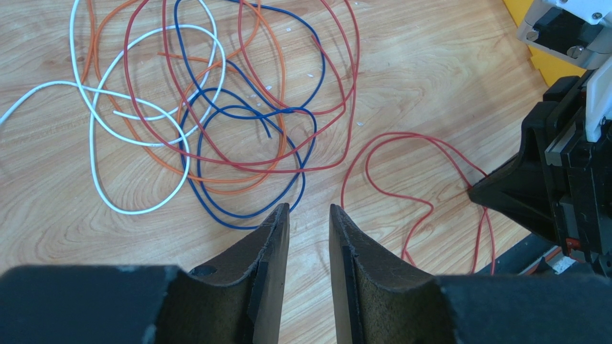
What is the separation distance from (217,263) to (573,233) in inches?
8.26

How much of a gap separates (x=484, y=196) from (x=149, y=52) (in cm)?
27.6

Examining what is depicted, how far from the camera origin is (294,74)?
0.240 metres

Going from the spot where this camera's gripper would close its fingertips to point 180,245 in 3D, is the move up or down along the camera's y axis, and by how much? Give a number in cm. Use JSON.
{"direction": "down", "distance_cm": 2.7}

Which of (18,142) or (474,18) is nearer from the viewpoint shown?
(18,142)

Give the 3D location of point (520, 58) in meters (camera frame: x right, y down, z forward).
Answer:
(0.219, -0.121, 0.319)

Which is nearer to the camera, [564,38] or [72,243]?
[564,38]

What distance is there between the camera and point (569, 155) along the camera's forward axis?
6.06 inches

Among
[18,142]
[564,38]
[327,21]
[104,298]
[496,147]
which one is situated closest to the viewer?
[104,298]

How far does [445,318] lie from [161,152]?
21.0 centimetres

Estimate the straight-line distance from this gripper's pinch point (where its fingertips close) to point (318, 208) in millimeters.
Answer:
84

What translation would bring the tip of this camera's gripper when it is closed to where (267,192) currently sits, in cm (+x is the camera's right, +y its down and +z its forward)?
(-3.0, -0.6, 7.4)

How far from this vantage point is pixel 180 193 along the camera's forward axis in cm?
20.5

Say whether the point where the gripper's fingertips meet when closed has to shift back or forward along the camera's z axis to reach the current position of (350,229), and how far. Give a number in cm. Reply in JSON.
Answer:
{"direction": "back", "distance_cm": 4.0}

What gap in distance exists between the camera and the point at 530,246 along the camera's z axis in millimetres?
302

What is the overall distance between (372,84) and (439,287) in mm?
248

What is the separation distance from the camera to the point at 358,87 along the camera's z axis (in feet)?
0.840

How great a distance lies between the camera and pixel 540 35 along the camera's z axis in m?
0.149

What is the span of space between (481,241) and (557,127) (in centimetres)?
14.4

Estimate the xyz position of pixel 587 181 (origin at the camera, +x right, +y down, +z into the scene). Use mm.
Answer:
(141, 3, 156)

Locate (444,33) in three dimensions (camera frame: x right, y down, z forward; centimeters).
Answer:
(12.7, -13.4, 29.1)

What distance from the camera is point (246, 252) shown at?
0.284 ft

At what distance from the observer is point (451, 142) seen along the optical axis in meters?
0.279

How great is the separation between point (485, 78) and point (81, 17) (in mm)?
336

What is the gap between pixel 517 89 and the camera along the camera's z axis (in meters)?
0.312

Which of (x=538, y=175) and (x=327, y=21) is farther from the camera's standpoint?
(x=327, y=21)

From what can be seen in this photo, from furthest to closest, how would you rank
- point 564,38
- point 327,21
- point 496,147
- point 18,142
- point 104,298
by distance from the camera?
1. point 496,147
2. point 327,21
3. point 18,142
4. point 564,38
5. point 104,298
